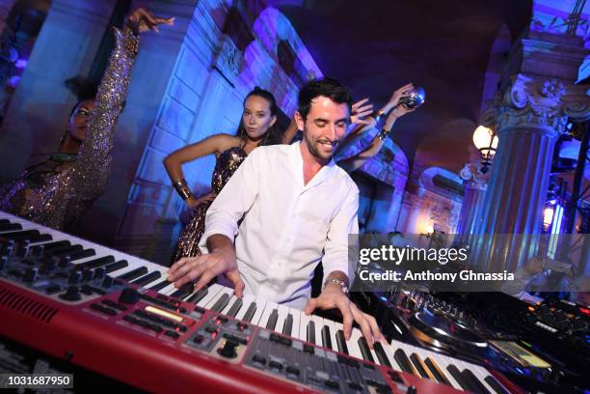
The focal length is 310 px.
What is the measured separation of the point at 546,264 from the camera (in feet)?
10.8

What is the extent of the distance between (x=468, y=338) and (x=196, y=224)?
2226 mm

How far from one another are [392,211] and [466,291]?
39.8 ft

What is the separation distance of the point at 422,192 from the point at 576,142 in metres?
8.80

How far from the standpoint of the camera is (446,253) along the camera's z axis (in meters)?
4.58

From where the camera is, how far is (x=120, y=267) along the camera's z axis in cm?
107

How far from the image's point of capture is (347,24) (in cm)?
651

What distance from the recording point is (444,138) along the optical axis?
42.4 feet

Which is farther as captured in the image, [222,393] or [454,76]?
[454,76]

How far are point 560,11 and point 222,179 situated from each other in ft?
17.0

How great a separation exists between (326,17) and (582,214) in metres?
7.53

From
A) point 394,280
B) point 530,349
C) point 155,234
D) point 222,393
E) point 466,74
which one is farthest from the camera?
point 466,74

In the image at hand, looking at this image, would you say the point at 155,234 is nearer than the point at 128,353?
No

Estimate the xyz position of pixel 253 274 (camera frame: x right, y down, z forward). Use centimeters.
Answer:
(-22, 41, 164)

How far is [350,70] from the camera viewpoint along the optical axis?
28.0 feet

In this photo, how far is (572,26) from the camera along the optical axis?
4309 mm

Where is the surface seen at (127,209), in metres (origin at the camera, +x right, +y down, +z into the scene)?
(-2.17, 0.16, 4.05)

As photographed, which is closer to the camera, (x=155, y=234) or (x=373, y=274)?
(x=373, y=274)

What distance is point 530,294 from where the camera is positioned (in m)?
3.91

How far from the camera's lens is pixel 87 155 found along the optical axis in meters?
1.93

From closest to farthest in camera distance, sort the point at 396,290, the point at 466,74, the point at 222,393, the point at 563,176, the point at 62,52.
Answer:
the point at 222,393 < the point at 396,290 < the point at 62,52 < the point at 466,74 < the point at 563,176

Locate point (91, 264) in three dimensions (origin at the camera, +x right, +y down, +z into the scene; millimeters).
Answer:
(-660, 217, 1009)

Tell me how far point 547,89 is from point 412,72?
4.86 meters
